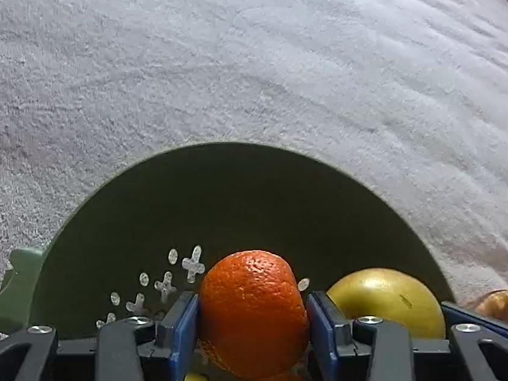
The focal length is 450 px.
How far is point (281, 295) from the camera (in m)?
0.137
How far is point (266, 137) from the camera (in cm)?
35.2
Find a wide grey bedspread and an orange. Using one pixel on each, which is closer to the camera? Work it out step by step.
Wide grey bedspread: at (20, 2), depth ≈ 33.6 cm
Orange: at (254, 324), depth ≈ 13.2 cm
Depths: 13.2 < 33.6
Answer: orange
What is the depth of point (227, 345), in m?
0.134
